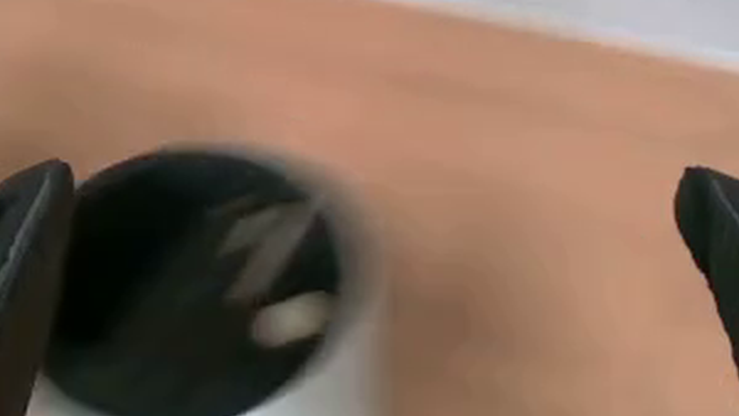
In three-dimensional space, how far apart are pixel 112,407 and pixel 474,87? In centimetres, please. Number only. 52.7
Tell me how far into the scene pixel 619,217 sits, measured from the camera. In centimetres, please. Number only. 63.0
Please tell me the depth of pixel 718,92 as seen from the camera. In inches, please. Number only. 28.3
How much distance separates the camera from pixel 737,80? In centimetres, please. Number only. 72.1
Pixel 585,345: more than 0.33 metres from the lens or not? yep
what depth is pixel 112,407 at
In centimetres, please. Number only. 28.2
